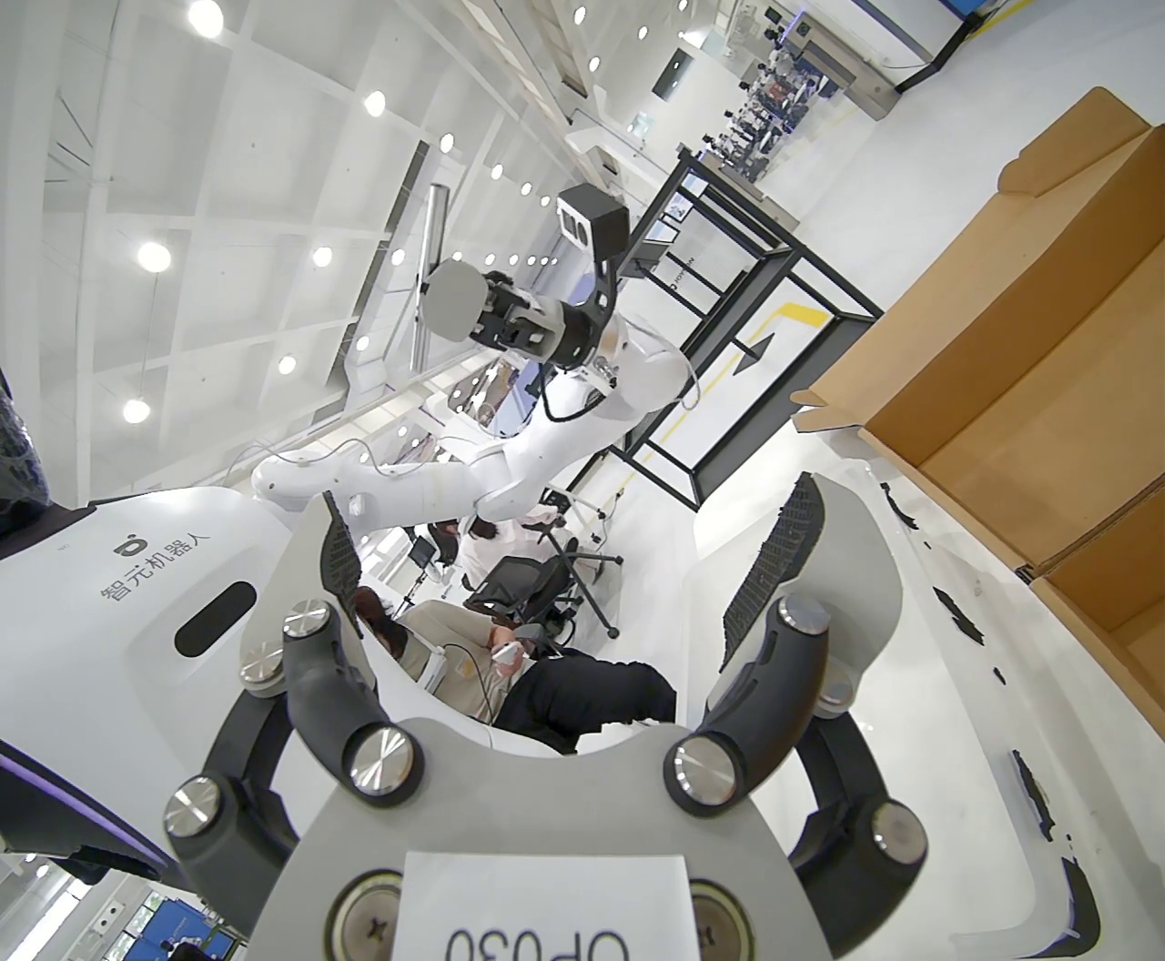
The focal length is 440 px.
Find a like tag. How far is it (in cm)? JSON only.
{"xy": [547, 910], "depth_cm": 4.6}
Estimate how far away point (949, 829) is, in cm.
22.0
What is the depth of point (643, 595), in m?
2.403
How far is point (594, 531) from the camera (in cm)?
372.7
